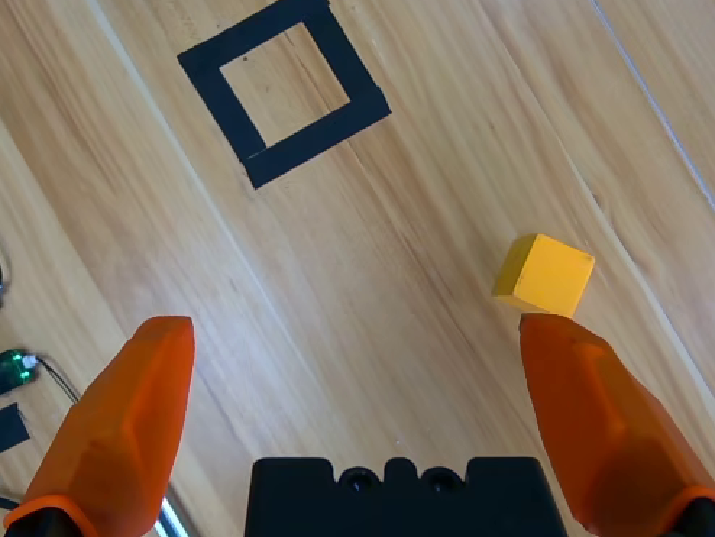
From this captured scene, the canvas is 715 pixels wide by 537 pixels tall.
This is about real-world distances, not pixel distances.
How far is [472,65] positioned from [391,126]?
0.067 metres

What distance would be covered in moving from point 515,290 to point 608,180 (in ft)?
0.367

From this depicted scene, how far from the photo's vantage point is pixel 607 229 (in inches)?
14.92

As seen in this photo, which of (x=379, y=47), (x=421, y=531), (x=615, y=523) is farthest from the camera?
(x=379, y=47)

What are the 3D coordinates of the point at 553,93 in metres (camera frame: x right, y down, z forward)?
(0.129, -0.115, 0.384)

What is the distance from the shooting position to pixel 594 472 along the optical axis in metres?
0.109

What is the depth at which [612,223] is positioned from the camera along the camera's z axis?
379 millimetres

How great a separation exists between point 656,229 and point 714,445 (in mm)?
147

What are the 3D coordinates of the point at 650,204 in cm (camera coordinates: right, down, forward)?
(19.2, -4.1, 38.2)

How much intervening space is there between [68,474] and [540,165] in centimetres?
35.1

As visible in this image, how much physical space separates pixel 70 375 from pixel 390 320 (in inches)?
8.19

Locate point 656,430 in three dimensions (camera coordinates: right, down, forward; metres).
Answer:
(0.053, 0.029, 0.101)

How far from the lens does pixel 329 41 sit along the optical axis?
379mm

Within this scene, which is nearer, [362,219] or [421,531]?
[421,531]

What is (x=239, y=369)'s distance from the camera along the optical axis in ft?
1.174

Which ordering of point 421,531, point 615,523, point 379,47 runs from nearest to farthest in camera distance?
point 421,531, point 615,523, point 379,47

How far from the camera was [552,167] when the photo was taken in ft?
1.247

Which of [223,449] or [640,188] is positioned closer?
[223,449]

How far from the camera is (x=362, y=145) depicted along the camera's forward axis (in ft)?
1.229

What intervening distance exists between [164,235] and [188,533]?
0.627ft

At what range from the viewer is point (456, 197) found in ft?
1.231

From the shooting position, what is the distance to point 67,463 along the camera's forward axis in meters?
0.089
